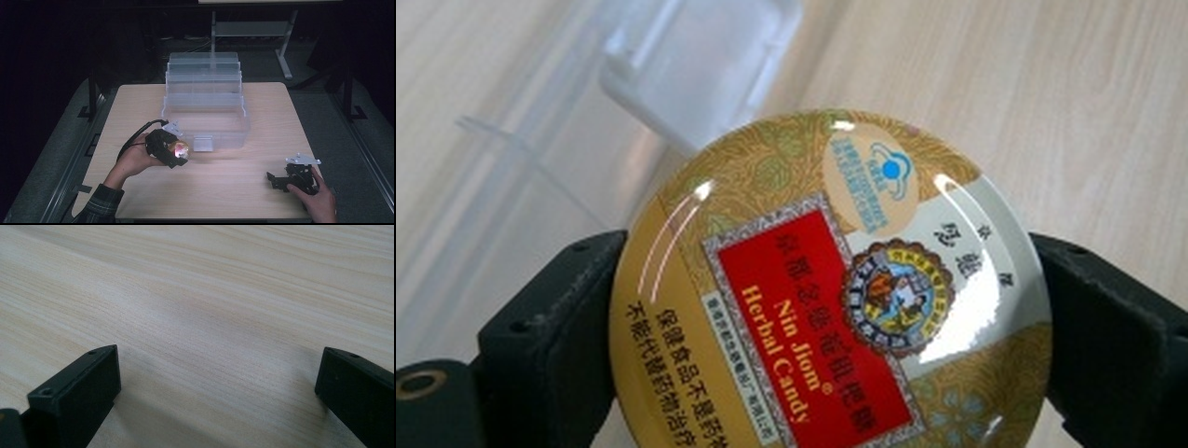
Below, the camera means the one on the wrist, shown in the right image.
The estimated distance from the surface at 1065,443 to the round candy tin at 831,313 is 175 millimetres.
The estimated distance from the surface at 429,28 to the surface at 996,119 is 263 millimetres.
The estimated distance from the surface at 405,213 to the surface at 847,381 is 219 millimetres.
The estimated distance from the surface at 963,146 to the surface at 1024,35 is 67 millimetres.
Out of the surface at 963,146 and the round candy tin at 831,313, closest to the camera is the round candy tin at 831,313.
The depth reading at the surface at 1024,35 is 252 millimetres.
